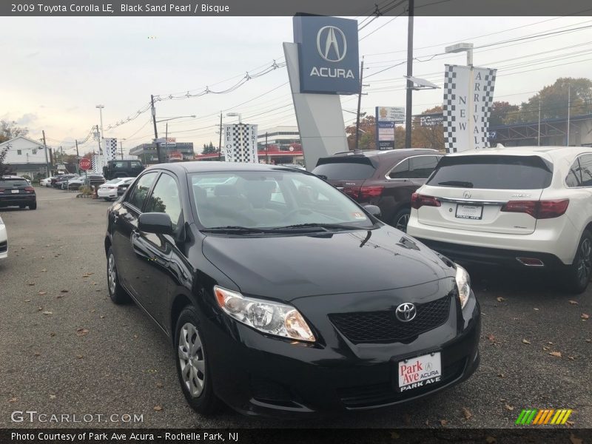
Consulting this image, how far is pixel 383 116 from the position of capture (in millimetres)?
35188

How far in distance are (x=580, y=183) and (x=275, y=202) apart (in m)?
3.75

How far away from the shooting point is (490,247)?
16.9ft

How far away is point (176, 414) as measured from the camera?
9.77ft

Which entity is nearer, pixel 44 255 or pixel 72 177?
pixel 44 255

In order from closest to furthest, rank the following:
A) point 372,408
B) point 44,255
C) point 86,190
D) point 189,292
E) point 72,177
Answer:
point 372,408 → point 189,292 → point 44,255 → point 86,190 → point 72,177

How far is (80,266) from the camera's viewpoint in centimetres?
764

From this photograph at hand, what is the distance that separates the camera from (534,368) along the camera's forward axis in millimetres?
3568

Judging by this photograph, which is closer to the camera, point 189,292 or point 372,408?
point 372,408

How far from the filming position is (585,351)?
3883mm

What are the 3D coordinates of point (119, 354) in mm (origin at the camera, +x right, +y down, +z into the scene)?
(-1446, 1082, 3951)

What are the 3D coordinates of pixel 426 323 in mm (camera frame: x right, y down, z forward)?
(729, 563, 2689)

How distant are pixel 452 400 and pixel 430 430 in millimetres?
401

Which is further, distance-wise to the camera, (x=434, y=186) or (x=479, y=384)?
(x=434, y=186)

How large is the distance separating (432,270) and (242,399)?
4.55 feet

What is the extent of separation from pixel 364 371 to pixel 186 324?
3.95 feet

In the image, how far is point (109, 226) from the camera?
5445mm

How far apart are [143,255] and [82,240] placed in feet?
24.6

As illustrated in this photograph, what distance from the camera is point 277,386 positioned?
246 centimetres

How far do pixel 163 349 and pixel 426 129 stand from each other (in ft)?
221

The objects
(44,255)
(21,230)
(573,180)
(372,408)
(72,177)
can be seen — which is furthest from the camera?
(72,177)

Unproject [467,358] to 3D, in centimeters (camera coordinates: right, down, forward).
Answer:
(101, 81, 285)

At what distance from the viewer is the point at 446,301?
285 cm
